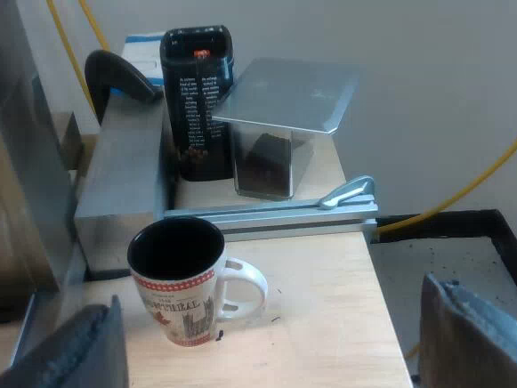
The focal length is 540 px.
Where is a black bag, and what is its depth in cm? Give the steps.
Position in the image: (197, 98)
Opposite edges: (194, 28), (206, 179)
Span in pixels = √((206 − 194)² + (179 − 28)²) = 151 px
Physical span ≈ 18.6 cm
Depth = focal length × physical span / span in pixels = 540 × 18.6 / 151 = 66.5 cm
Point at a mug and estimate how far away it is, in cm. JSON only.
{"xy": [186, 284], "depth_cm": 43.3}
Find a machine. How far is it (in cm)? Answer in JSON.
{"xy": [3, 159], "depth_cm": 41.6}
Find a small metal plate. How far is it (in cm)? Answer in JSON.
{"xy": [284, 103], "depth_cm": 61.9}
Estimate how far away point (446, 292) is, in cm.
9.9
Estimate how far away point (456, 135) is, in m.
1.399
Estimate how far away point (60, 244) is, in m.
0.505
